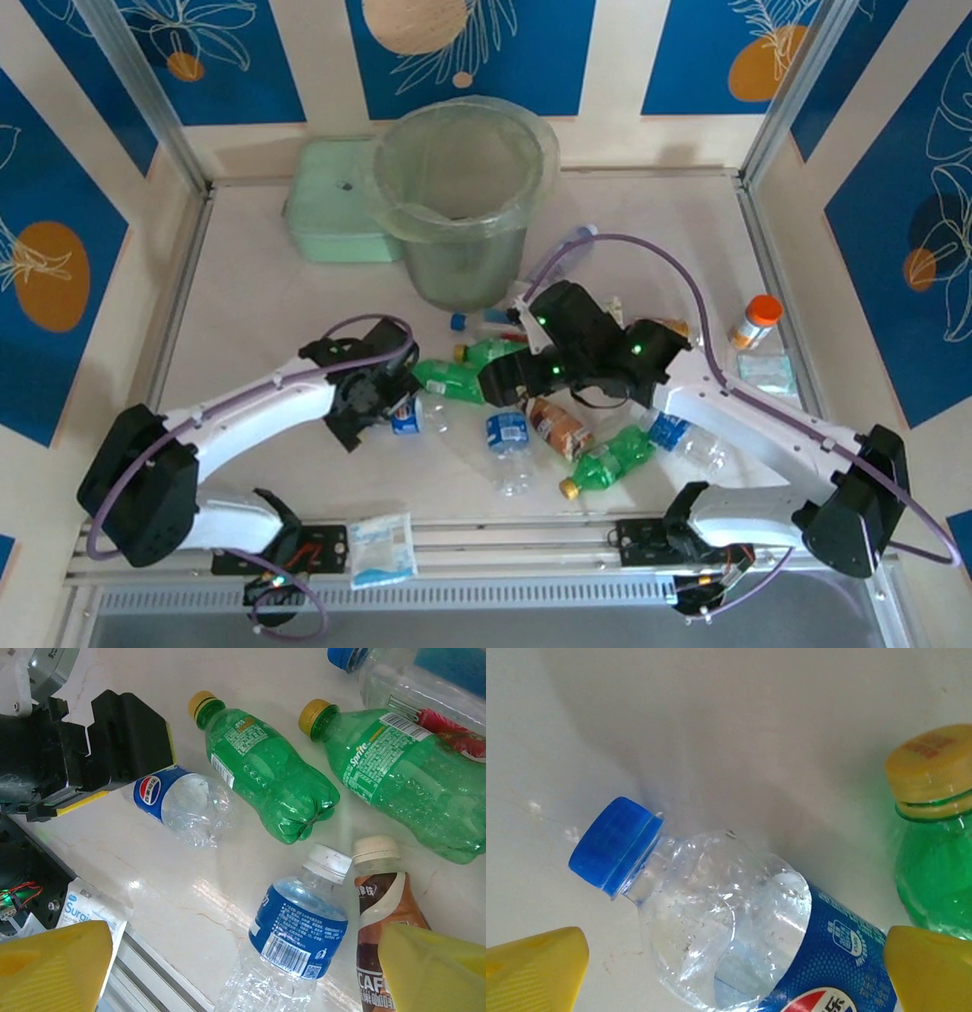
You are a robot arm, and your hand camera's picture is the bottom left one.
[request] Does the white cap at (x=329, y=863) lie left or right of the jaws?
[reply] Hmm, right.
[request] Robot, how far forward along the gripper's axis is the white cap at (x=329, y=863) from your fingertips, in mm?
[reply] Around 112 mm to go.
